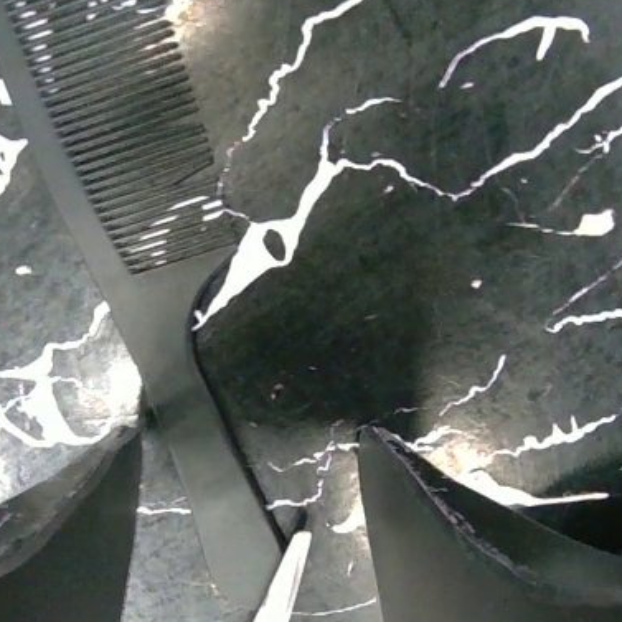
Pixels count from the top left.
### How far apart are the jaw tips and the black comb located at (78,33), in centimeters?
9.2 centimetres.

